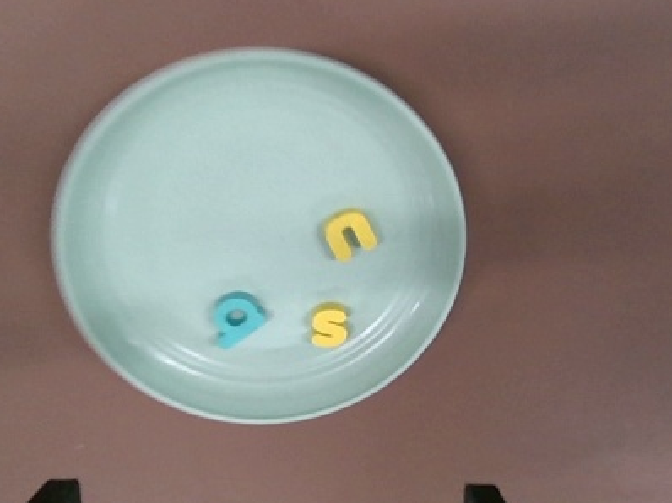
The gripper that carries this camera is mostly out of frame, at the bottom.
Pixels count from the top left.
[request] In the gripper frame, what is the left/right and up/down move toward the green plate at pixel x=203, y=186 (centimetres)?
[reply] 4.6 left, 7.7 up
[request] Along the gripper's pointing direction, would the green plate lie beyond a 32cm advance? Write 1 for yes and 0 for no.
[reply] 0
